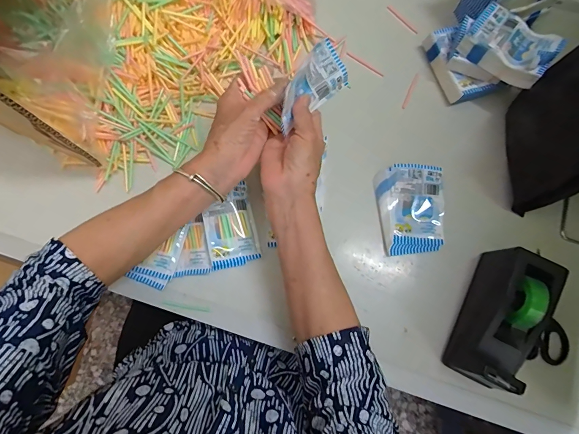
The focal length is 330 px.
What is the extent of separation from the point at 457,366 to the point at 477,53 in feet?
1.279

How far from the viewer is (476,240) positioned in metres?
0.452

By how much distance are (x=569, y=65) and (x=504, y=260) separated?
0.235 metres

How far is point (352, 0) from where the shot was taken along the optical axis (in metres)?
0.518

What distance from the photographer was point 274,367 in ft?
1.413

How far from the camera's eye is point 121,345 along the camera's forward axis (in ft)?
1.706

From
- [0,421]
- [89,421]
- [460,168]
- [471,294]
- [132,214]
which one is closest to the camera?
[0,421]

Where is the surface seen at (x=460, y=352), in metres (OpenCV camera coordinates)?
(0.193, 0.154, 0.385)

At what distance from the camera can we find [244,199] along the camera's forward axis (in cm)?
43.0

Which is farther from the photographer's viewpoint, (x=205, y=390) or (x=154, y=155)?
(x=154, y=155)

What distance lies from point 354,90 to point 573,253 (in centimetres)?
35.8

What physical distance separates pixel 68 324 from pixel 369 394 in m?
0.280

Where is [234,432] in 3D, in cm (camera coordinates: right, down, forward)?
(-4.7, 18.4, 28.1)

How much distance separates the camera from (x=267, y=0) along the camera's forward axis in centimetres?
47.4

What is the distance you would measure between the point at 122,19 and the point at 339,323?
0.464m

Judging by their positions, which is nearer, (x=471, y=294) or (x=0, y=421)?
(x=0, y=421)

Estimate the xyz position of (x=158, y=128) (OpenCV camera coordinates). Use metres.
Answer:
(-0.182, -0.121, 0.452)

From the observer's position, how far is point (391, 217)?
437 millimetres

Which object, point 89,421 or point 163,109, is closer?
point 89,421

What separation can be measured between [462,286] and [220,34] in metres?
0.478

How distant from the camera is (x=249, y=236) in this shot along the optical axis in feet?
1.372

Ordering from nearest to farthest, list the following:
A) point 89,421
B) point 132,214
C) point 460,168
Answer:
point 89,421, point 132,214, point 460,168

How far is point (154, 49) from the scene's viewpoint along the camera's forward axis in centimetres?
43.9
